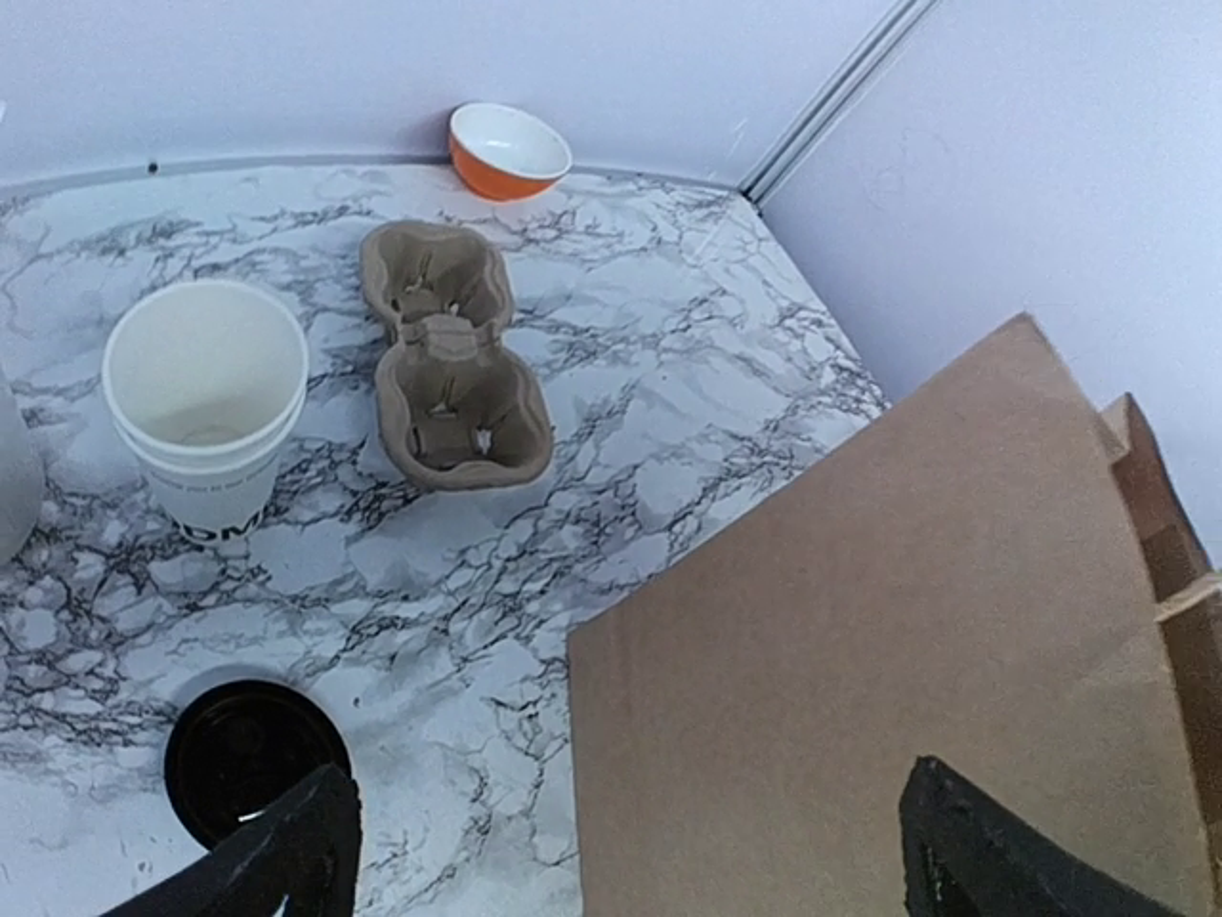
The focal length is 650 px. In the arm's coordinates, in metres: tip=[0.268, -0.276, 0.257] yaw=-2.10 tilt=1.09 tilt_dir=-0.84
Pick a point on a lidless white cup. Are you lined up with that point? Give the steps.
Lidless white cup: at (205, 362)
Where the gripper would land if it went straight down: (383, 818)
Offset right in the image ≈ -0.133 m
Offset up in the image ≈ 0.180 m
Image right, in the arm's axes = (cos(yaw), sin(yaw)) = (cos(-2.10), sin(-2.10)) = (-0.505, -0.863)
Image up, in the arm's axes = (-sin(yaw), cos(yaw)) = (0.863, -0.505)
Move = offset right × image right + offset up × image up = -0.133 × (-0.505, -0.863) + 0.180 × (0.863, -0.505) = (0.223, 0.024) m
Target = tip + move = (0.268, -0.276) + (0.223, 0.024) = (0.491, -0.252) m
Distance to move = √(0.223² + 0.024²) = 0.224 m
Lined up (within 0.02 m)? 0.224 ≥ 0.02, so no
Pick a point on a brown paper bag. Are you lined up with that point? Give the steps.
Brown paper bag: at (940, 597)
Where the gripper would land if it went straight down: (383, 818)
Offset right in the image ≈ 0.102 m
Offset up in the image ≈ 0.053 m
Image right, in the arm's axes = (cos(yaw), sin(yaw)) = (cos(-2.10), sin(-2.10)) = (-0.505, -0.863)
Image up, in the arm's axes = (-sin(yaw), cos(yaw)) = (0.863, -0.505)
Move = offset right × image right + offset up × image up = 0.102 × (-0.505, -0.863) + 0.053 × (0.863, -0.505) = (-0.006, -0.115) m
Target = tip + move = (0.268, -0.276) + (-0.006, -0.115) = (0.262, -0.391) m
Distance to move = √((-0.006)² + (-0.115)²) = 0.115 m
Lined up (within 0.02 m)? 0.115 ≥ 0.02, so no
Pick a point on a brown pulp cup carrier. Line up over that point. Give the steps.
Brown pulp cup carrier: at (464, 425)
Where the gripper would land if it went straight down: (383, 818)
Offset right in the image ≈ 0.018 m
Offset up in the image ≈ 0.245 m
Image right, in the arm's axes = (cos(yaw), sin(yaw)) = (cos(-2.10), sin(-2.10)) = (-0.505, -0.863)
Image up, in the arm's axes = (-sin(yaw), cos(yaw)) = (0.863, -0.505)
Move = offset right × image right + offset up × image up = 0.018 × (-0.505, -0.863) + 0.245 × (0.863, -0.505) = (0.202, -0.139) m
Target = tip + move = (0.268, -0.276) + (0.202, -0.139) = (0.470, -0.415) m
Distance to move = √(0.202² + (-0.139)²) = 0.245 m
Lined up already (within 0.02 m)? 0.245 ≥ 0.02, so no
